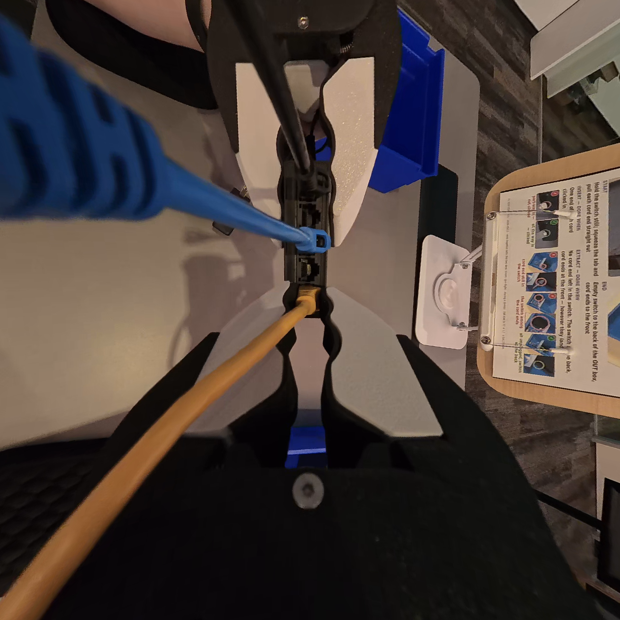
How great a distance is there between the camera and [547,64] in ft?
7.385

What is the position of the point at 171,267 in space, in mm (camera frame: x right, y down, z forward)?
(-170, -52, 318)

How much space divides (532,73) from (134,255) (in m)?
3.641

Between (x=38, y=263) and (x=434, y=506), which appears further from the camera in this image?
(x=38, y=263)

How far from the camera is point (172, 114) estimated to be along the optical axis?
324mm

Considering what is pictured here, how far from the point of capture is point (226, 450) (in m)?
0.061

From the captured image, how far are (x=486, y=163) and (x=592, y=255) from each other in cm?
217.5

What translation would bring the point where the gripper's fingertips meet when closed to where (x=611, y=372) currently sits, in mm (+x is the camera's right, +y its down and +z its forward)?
(361, 85, 169)

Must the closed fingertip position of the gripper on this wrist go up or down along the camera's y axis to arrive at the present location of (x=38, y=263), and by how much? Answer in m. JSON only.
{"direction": "up", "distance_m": 0.036}

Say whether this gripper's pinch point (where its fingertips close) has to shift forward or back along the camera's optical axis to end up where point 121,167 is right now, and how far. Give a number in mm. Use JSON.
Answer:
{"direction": "back", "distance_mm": 105}

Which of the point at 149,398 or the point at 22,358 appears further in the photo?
the point at 22,358

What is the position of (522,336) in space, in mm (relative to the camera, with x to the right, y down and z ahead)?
(299, 38, 366)

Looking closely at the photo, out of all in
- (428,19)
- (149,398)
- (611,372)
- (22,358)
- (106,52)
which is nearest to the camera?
(149,398)

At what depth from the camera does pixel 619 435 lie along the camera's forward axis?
3.030 meters

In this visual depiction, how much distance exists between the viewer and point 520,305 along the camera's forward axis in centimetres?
37.1

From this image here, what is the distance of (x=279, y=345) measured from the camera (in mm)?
93

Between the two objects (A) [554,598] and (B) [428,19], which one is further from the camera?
(B) [428,19]

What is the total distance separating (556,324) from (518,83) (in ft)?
10.207

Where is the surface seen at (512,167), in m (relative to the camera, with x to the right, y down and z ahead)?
(1.685, -1.188, 2.163)

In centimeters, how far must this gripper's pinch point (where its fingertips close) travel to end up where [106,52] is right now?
37.5

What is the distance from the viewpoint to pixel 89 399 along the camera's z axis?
278 mm

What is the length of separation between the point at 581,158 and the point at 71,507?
2.387ft

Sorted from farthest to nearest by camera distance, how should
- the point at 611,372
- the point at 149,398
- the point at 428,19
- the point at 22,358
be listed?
the point at 428,19 → the point at 611,372 → the point at 22,358 → the point at 149,398

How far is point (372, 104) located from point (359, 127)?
1.2 cm

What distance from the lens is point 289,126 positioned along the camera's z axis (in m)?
0.081

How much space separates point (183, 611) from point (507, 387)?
0.459m

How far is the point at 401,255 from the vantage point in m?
0.501
